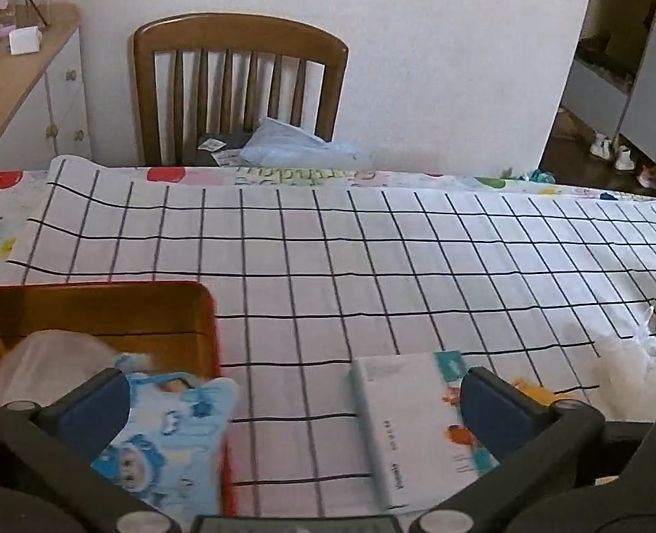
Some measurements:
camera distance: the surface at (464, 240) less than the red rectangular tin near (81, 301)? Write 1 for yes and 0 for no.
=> 0
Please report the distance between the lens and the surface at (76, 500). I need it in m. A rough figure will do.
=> 0.06
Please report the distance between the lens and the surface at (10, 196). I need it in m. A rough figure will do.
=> 0.48
